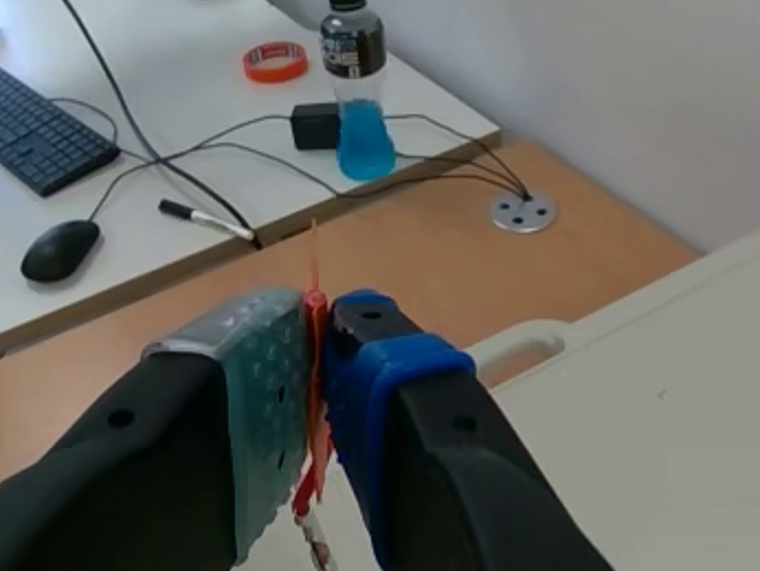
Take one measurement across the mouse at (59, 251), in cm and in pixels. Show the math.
Actual size ≈ 9.1 cm
Edges: (32, 279), (89, 222)
Size in the image = √((89 − 32)² + (279 − 222)²) = 81 px
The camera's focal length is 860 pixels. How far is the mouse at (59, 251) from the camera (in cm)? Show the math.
Distance from the camera = focal length × actual size / size in the image = 860 × 9.1 / 81 = 96.6 cm
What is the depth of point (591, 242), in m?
0.908
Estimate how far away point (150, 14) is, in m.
1.401
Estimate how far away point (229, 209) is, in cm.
98.5
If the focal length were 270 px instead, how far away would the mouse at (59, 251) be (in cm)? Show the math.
Distance from the camera = focal length × actual size / size in the image = 270 × 9.1 / 81 = 30.3 cm
